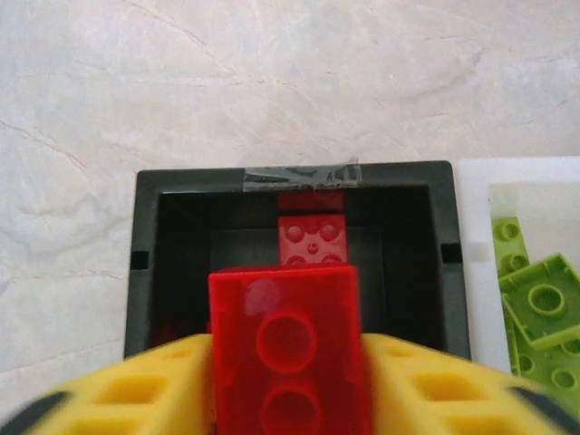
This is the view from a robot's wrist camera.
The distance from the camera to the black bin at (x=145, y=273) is 12.8 centimetres.
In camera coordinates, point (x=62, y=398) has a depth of 6.1 centimetres.
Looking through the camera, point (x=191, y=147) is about 22.1 centimetres away.
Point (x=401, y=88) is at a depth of 22.2 centimetres.
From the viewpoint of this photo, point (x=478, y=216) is 12.7 centimetres away.
